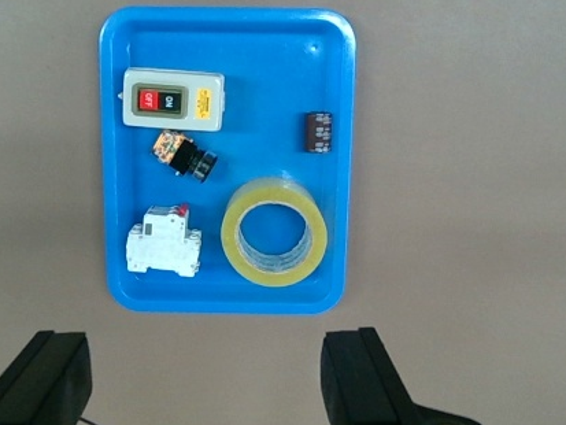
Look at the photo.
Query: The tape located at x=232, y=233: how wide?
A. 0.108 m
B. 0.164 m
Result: A.
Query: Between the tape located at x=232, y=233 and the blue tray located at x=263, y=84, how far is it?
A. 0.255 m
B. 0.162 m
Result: B.
